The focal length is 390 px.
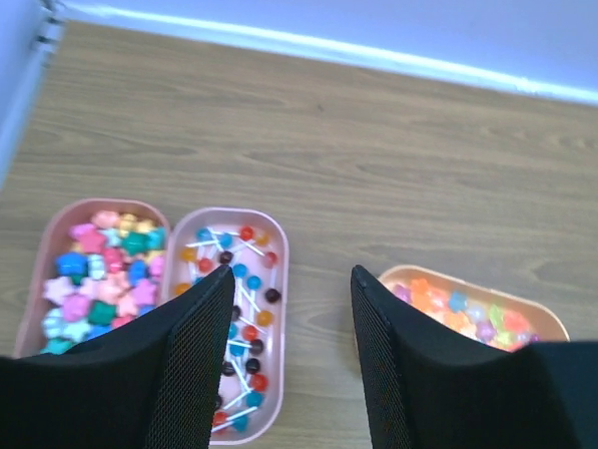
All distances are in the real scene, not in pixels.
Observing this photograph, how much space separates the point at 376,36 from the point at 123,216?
360 millimetres

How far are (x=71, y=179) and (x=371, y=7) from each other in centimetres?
37.3

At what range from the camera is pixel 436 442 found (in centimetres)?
5.8

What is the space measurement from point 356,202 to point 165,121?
0.224m

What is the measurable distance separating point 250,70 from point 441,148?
0.242 meters

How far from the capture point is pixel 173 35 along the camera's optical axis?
47.1 centimetres

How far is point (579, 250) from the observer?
42.7 centimetres

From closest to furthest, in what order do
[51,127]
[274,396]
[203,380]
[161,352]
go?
[161,352], [203,380], [274,396], [51,127]

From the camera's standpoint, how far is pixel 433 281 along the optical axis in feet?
1.225

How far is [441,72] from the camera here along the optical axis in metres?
0.494

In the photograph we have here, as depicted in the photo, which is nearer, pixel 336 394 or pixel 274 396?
pixel 274 396

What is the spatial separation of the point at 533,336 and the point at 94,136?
1.611 feet

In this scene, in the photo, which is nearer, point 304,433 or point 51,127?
point 304,433

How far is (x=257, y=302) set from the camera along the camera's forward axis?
364 mm

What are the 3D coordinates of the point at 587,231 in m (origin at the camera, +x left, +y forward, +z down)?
(-0.329, 0.436, 0.007)

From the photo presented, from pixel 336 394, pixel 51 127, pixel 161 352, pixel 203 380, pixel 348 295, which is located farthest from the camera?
pixel 51 127

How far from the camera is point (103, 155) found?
0.407 m

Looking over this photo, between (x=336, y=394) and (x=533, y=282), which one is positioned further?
(x=533, y=282)

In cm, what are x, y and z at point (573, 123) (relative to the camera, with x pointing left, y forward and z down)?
(-35.0, 48.7, -12.8)

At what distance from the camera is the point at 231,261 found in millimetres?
372

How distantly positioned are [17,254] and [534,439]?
43.5cm

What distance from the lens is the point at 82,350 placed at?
74mm

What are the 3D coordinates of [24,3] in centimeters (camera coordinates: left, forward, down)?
(32.1, 46.2, -25.8)
